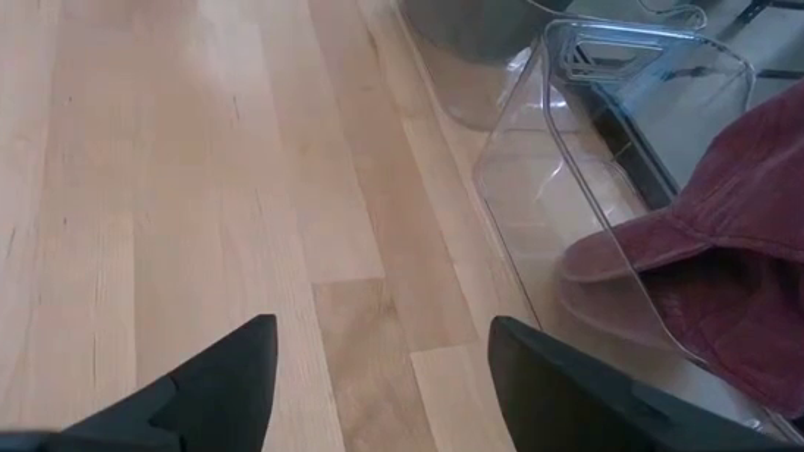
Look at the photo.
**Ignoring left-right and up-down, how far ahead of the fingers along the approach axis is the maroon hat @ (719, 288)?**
about 8.3 cm

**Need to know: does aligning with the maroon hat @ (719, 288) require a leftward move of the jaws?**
no

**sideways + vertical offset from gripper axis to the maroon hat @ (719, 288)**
14.5 cm right, then 2.1 cm down

